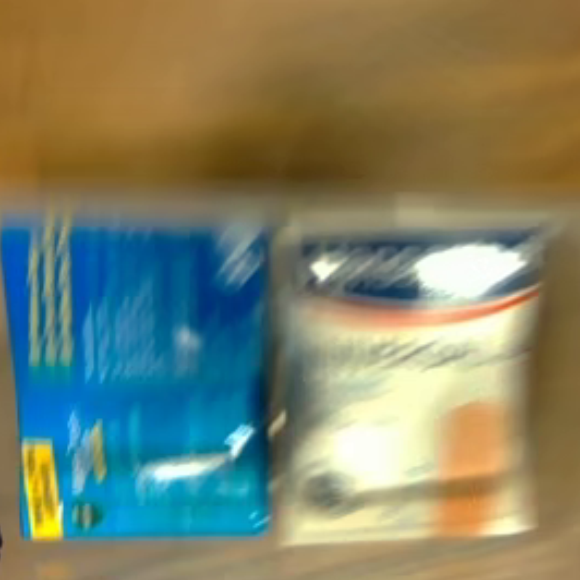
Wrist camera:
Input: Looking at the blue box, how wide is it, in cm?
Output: 7.8 centimeters
